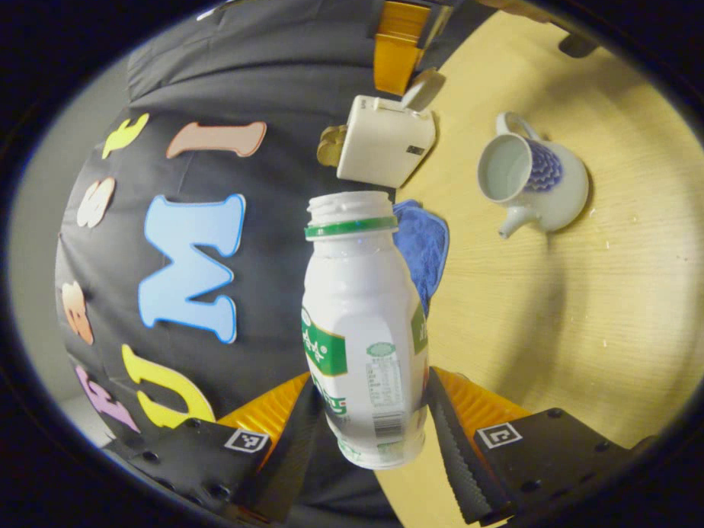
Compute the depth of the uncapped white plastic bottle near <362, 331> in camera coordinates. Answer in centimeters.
The uncapped white plastic bottle near <362, 331> sits about 8.5 centimeters away.
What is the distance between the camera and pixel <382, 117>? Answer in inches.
That's 13.8 inches.
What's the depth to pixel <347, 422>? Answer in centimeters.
Pixel <347, 422> sits about 9.2 centimeters away.
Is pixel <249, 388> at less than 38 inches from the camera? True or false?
True.
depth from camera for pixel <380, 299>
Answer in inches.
It's 3.4 inches away.
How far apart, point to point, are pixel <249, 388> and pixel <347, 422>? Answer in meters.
Just about 0.565 meters.
